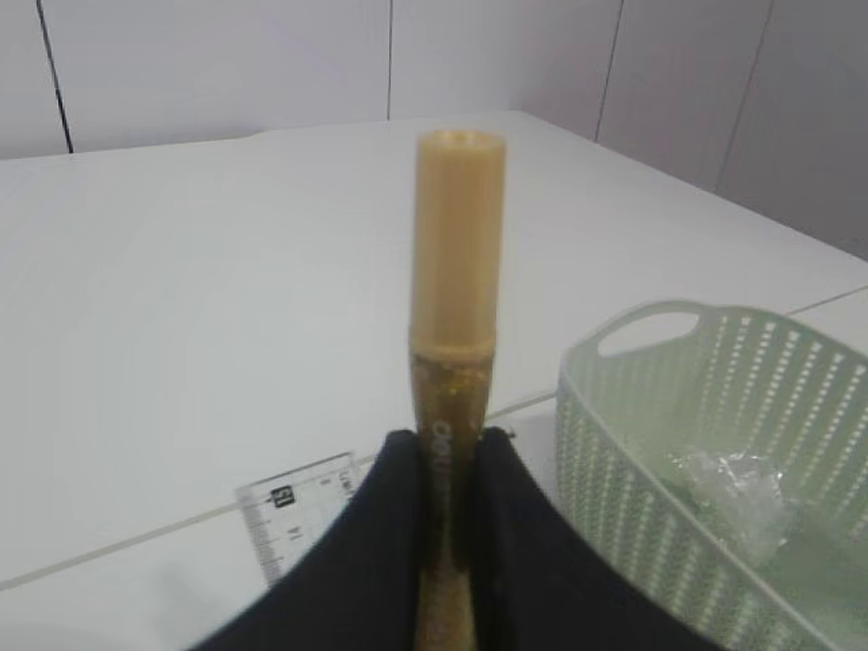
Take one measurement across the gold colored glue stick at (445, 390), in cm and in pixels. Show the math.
Actual size ~ 1.2 cm
Opposite edges: (413, 389), (488, 392)
Apparent size = sqrt((488 - 413)**2 + (392 - 389)**2) = 75 px
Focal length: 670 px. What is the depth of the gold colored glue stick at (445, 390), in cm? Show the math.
Depth = focal length * actual size / apparent size = 670 * 1.2 / 75 = 10.7 cm
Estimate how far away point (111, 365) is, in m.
0.420
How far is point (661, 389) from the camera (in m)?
0.354
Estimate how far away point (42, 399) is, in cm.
38.9
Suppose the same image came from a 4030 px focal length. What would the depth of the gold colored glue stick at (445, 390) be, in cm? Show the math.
Depth = focal length * actual size / apparent size = 4030 * 1.2 / 75 = 64.5 cm
